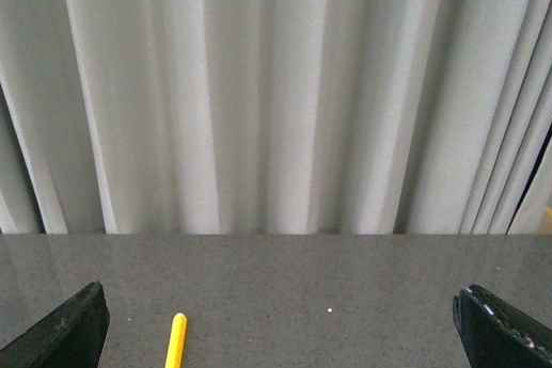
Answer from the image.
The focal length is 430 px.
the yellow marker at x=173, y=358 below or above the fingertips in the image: below
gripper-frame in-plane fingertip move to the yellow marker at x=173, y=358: left 7.8 cm, down 29.5 cm
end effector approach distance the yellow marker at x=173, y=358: 22.5 cm
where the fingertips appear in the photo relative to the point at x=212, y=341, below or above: above
